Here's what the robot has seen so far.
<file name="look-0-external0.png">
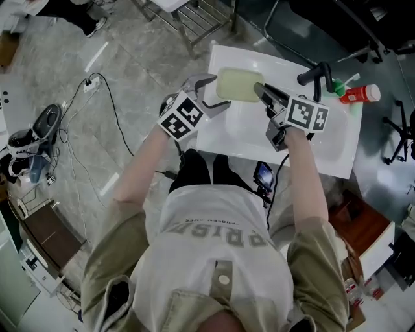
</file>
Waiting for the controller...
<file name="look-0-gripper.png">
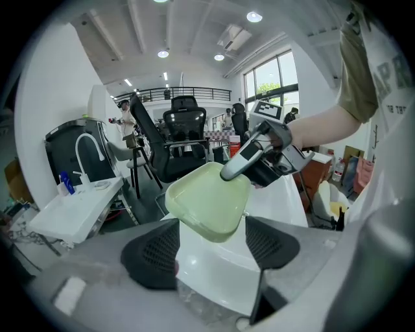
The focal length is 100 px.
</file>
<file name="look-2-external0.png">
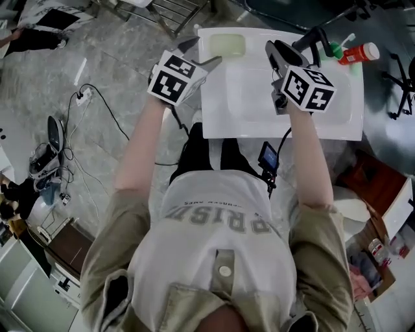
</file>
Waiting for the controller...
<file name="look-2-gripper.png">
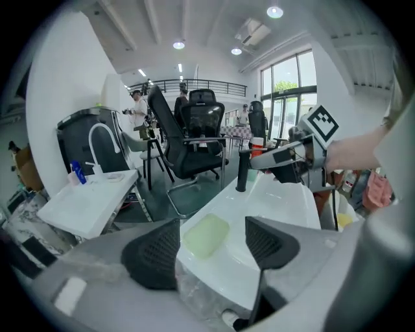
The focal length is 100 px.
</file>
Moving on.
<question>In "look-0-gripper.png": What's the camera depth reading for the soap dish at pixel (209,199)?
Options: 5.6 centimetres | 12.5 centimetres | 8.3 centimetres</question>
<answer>12.5 centimetres</answer>
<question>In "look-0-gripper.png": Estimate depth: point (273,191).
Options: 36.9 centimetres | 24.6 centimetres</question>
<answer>36.9 centimetres</answer>
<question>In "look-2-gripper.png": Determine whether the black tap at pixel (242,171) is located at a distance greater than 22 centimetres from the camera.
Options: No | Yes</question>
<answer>Yes</answer>
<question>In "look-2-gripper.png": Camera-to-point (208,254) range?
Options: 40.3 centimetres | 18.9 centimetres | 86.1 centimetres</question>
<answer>18.9 centimetres</answer>
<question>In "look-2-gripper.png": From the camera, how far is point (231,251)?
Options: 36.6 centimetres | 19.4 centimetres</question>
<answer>19.4 centimetres</answer>
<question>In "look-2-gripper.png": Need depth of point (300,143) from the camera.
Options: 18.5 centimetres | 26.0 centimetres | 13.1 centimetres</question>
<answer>13.1 centimetres</answer>
